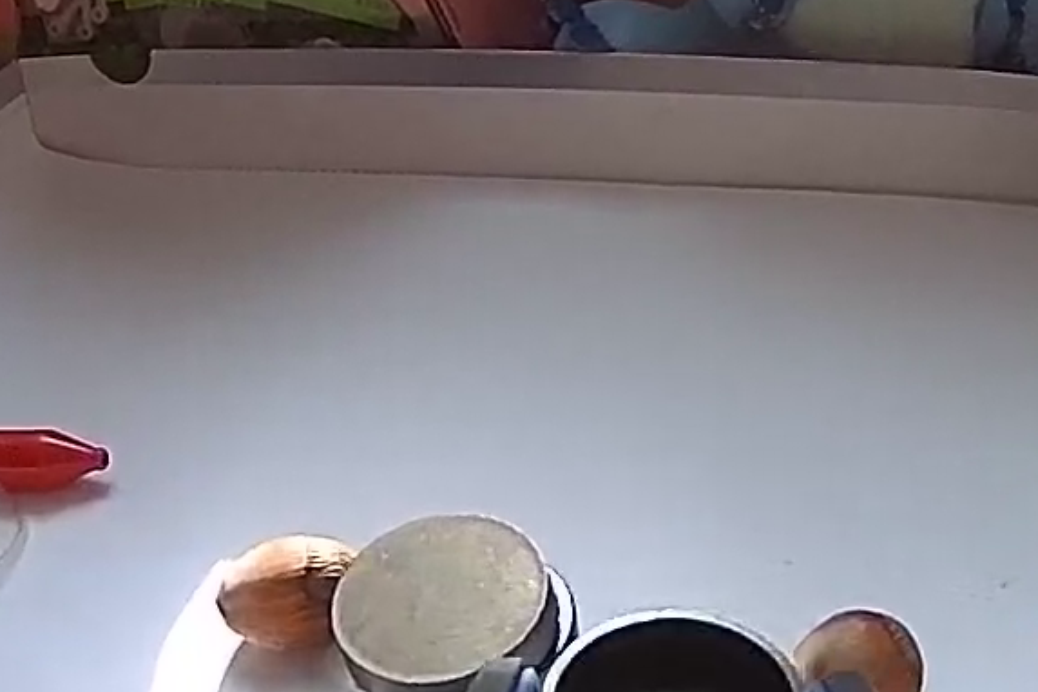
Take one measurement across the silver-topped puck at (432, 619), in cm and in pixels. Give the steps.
Physical size ≈ 3.4 cm
Opposite edges: (351, 675), (537, 548)
Size in pixels = √((537 − 351)² + (675 − 548)²) = 225 px
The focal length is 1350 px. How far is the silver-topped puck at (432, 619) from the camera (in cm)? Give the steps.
Distance = focal length × physical size / size in pixels = 1350 × 3.4 / 225 = 20.4 cm
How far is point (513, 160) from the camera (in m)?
0.33
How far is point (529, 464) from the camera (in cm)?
24.7
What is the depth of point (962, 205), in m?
0.31
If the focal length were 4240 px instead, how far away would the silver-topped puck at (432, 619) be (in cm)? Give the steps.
Distance = focal length × physical size / size in pixels = 4240 × 3.4 / 225 = 64.1 cm
